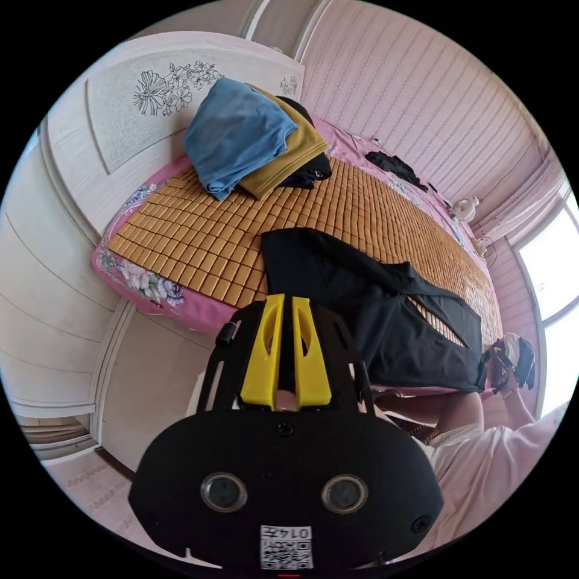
Question: Say whether the spot at pixel column 228, row 219 is located less than 50 cm from the camera that shot this.
Answer: yes

Question: How far does the spot at pixel column 419, row 379 lie from the point of view of this shot?
Answer: ~37.8 cm

Question: Depth check: which is nearer the camera, the spot at pixel column 210, row 399 or the spot at pixel column 152, row 374?
Answer: the spot at pixel column 210, row 399

Question: How far is the spot at pixel column 404, row 233 from me, looking through this camera?
Answer: ~61.8 cm

Question: Give me the range from the camera to the spot at pixel column 161, row 228.
Answer: ~34.9 cm

